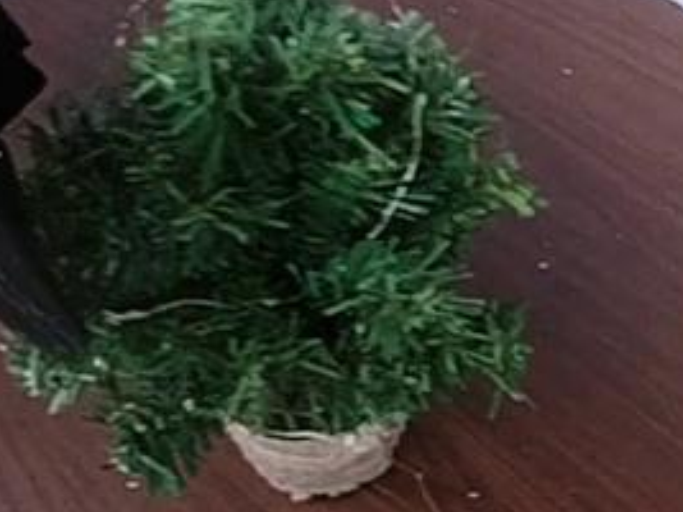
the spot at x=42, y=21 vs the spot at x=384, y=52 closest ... the spot at x=384, y=52
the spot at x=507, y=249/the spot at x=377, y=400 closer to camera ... the spot at x=377, y=400
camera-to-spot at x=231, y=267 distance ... 26 centimetres
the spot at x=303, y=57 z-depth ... 24 centimetres
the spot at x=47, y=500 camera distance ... 45 centimetres
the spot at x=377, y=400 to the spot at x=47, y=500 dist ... 26 centimetres
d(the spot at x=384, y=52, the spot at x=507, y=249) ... 28 centimetres
